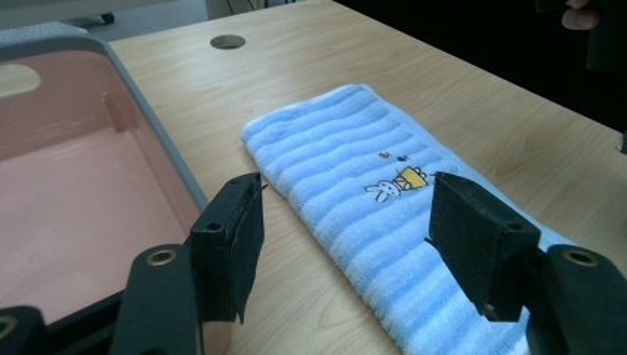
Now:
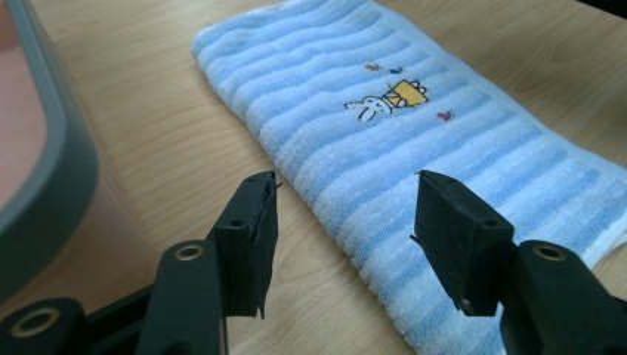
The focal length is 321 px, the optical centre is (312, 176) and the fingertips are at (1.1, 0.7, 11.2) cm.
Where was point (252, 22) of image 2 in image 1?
[289, 115]
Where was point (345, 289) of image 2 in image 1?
[369, 334]
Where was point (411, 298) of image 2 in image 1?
[421, 341]
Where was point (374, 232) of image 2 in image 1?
[392, 291]
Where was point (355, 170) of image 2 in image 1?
[376, 243]
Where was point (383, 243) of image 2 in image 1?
[399, 300]
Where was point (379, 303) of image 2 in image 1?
[396, 346]
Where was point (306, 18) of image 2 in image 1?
[330, 111]
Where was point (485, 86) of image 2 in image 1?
[470, 172]
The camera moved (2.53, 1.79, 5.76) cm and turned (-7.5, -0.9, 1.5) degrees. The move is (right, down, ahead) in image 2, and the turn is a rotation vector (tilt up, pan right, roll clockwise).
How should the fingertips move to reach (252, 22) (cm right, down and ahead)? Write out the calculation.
In image 1: (289, 115)
Lens distortion: small
Without the rotation = (289, 115) rotated by (7.5, 0.9, -1.5) degrees = (291, 71)
Disparity in y = 71 - 22 = 49 px
Pixels from centre = 71 - 176 = -105 px
Depth = (focal length * move down - pixels from centre * move ahead) / disparity = (321 * 1.79 - (-105) * 5.76) / 49 = (574.59 - (-604.8)) / 49 = 1179.39 / 49 = 24.1 cm
Right of the camera = (x - centre x) * depth / focal length = (252 - 312) * 24.1 / 321 = -4.5 cm
Down from the camera = (y - centre y) * depth / focal length = (22 - 176) * 24.1 / 321 = -11.6 cm
Offset = (right, down, depth) - fingertips = (-4.5, -11.6, 24.1) - (1.1, 0.7, 11.2) = (-5.6, -12.3, 12.9) cm
Would closing now pinch that exact spot? no
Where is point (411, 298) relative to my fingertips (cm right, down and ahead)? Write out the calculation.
In image 1: (421, 341)
Lens distortion: small
Without the rotation = (421, 341) rotated by (7.5, 0.9, -1.5) degrees = (424, 289)
Disparity in x = 424 - 411 = 13 px
Pixels from centre = 424 - 312 = 112 px
Depth = (focal length * move right - pixels from centre * move ahead) / disparity = (321 * 2.53 - 112 * 5.76) / 13 = (812.13 - 645.12) / 13 = 167.01 / 13 = 12.8 cm
Right of the camera = (x - centre x) * depth / focal length = (411 - 312) * 12.8 / 321 = 3.9 cm
Down from the camera = (y - centre y) * depth / focal length = (298 - 176) * 12.8 / 321 = 4.9 cm
Offset = (right, down, depth) - fingertips = (3.9, 4.9, 12.8) - (1.1, 0.7, 11.2) = (2.8, 4.2, 1.6) cm
Would closing now pinch that exact spot? no
